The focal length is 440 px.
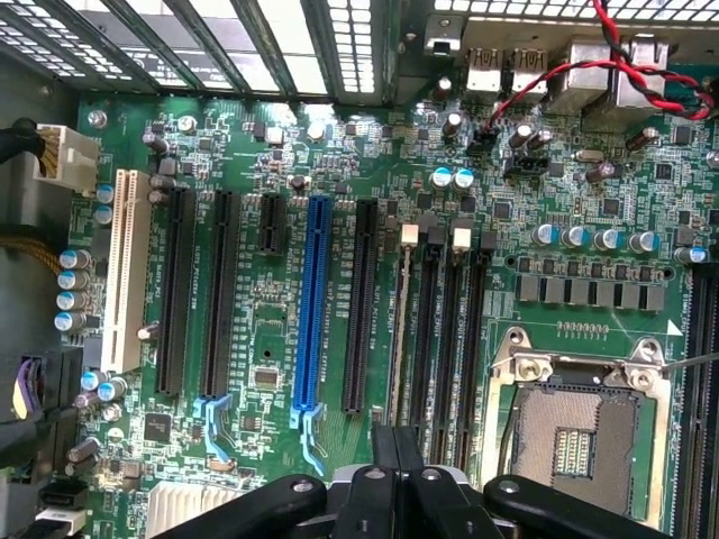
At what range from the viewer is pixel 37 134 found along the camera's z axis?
0.159 meters

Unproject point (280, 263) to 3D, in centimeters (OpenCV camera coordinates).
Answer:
(-3.5, -0.5, 19.6)

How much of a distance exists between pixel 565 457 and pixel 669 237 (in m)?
0.104

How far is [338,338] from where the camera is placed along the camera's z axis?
19.5cm

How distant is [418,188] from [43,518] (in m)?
0.220

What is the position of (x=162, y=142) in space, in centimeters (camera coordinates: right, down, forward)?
(-8.7, -5.9, 19.4)

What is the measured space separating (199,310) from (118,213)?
0.052m

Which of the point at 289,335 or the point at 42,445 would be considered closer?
the point at 42,445

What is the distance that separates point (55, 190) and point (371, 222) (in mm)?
141

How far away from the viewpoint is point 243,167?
0.646ft

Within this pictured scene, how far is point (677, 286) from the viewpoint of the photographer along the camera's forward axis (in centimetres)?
18.7

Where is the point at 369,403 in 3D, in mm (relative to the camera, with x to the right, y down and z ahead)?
(5, 56, 193)

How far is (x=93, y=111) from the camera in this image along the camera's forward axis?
198 millimetres

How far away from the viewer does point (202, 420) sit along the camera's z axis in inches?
7.76

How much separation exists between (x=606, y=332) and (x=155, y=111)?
8.72 inches

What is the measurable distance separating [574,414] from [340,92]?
0.553ft

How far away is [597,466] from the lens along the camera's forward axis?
0.187 m

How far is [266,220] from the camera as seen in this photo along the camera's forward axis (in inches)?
7.35

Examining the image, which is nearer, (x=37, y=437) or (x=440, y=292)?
(x=37, y=437)

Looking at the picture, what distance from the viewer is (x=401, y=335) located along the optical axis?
7.55 inches
